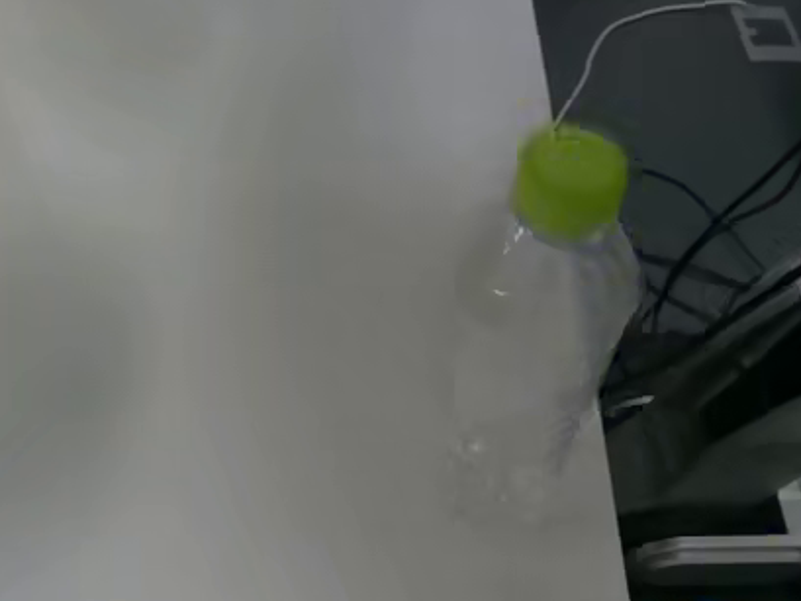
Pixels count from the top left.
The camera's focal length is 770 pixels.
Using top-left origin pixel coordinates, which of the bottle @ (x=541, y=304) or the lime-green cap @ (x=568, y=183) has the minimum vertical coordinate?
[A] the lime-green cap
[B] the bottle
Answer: A
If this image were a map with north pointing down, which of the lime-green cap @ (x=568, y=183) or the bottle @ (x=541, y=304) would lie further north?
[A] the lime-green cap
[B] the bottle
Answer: B
